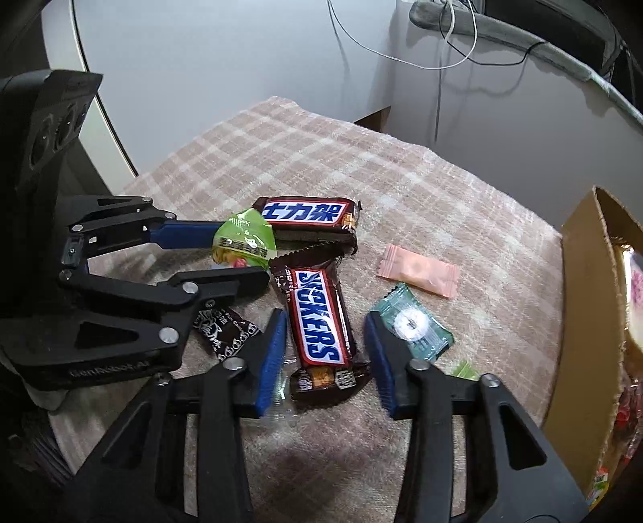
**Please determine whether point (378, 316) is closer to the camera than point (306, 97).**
yes

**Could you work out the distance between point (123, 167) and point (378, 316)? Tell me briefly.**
That's roughly 31.4 cm.

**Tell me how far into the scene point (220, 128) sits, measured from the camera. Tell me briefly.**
I'd estimate 26.1 cm.

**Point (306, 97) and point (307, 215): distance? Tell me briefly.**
Approximately 33.8 cm.

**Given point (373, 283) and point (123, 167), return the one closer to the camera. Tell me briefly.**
Point (373, 283).

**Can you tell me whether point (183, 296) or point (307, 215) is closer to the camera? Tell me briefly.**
Point (183, 296) is in front.

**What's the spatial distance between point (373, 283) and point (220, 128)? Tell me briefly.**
26.4 cm

